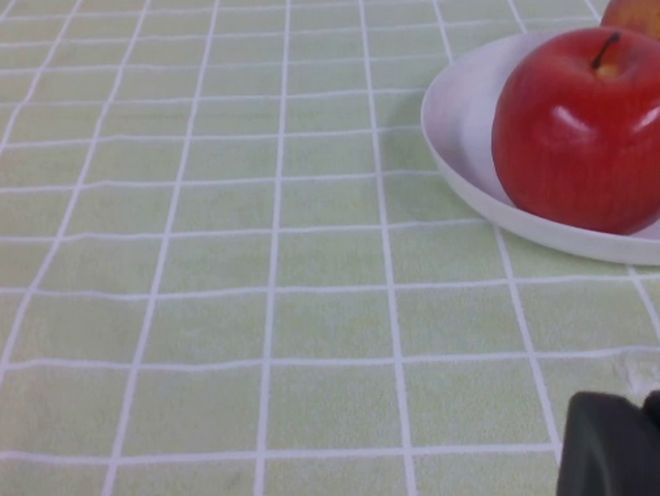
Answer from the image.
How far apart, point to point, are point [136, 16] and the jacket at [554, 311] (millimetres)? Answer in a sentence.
I'd need a view that shows the jacket, and this one doesn't.
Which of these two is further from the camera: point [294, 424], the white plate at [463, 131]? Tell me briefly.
Probably the white plate at [463, 131].
